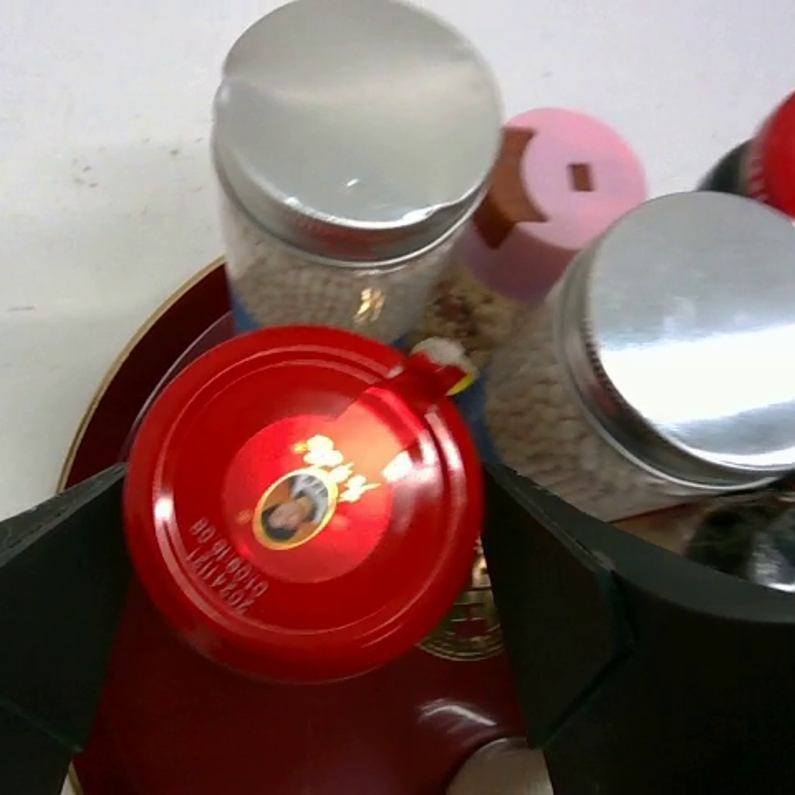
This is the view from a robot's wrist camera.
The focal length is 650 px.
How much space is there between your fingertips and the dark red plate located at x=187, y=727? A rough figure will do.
The dark red plate located at x=187, y=727 is located 5 inches from the end effector's fingertips.

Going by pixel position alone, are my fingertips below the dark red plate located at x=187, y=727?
No.

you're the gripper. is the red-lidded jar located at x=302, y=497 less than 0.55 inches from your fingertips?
no

